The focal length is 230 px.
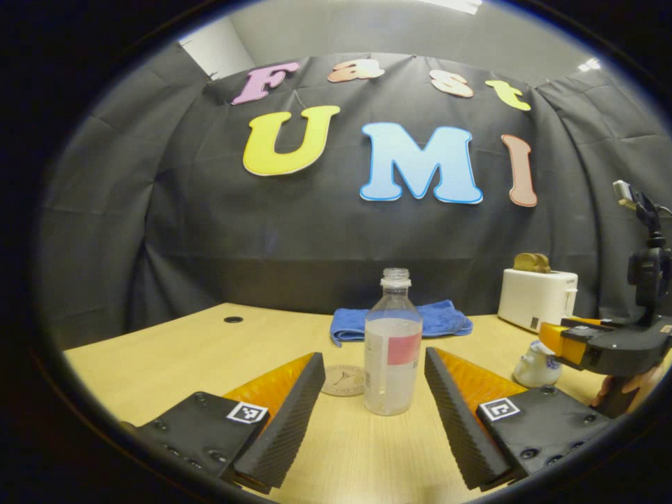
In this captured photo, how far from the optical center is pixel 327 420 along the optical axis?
0.695 ft

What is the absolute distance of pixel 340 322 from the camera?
542 mm

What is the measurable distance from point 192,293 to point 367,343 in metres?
0.862

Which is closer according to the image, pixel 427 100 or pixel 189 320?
pixel 189 320

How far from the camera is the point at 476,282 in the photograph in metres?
0.600

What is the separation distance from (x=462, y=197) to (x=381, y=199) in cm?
26.1

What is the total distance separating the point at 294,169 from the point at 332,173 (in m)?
0.135

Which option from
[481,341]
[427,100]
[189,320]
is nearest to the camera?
[481,341]

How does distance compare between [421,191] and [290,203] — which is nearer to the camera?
[421,191]

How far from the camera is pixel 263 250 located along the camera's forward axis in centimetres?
73.1

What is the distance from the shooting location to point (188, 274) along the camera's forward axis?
2.614 feet

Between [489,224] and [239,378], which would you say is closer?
[239,378]

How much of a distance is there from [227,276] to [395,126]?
2.809ft

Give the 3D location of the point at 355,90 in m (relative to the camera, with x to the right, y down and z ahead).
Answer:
(0.048, -0.748, 0.686)

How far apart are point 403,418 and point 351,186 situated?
67.3 centimetres

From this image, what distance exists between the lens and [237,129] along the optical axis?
77.6 centimetres

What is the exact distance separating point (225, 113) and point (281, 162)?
1.836 ft

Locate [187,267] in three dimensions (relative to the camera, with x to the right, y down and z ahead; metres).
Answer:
(-0.636, 0.070, 0.796)

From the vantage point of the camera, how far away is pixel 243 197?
0.749m

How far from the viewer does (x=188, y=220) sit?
79.3 cm

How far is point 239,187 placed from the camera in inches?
29.72

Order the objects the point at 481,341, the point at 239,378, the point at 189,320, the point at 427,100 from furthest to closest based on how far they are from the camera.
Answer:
the point at 427,100, the point at 189,320, the point at 481,341, the point at 239,378

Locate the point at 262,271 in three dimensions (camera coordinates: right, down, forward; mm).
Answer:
(-255, 73, 736)
